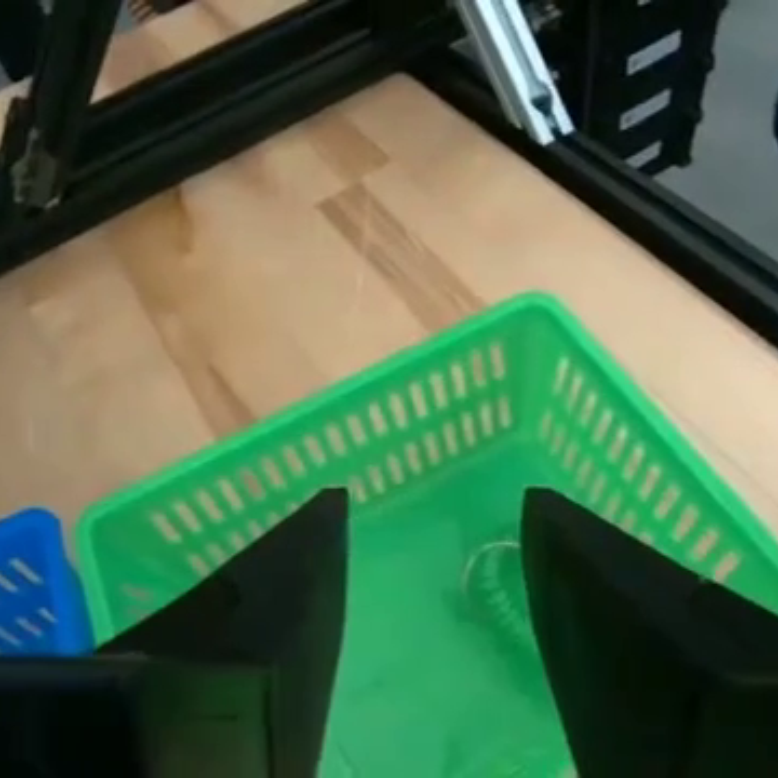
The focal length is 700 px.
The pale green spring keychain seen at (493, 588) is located 0.11 m from the end effector's fingertips.
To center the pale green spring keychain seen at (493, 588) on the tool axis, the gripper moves 0.03 m to the right and 0.07 m down.
